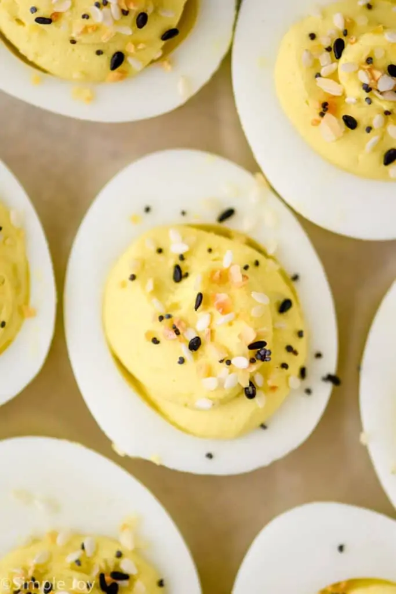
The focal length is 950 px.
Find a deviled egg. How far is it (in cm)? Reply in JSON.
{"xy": [198, 317], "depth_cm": 15.2}
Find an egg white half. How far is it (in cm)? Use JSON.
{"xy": [116, 235], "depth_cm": 15.8}
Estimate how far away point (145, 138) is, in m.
0.166
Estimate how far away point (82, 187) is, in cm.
16.7
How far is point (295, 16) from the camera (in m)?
0.156
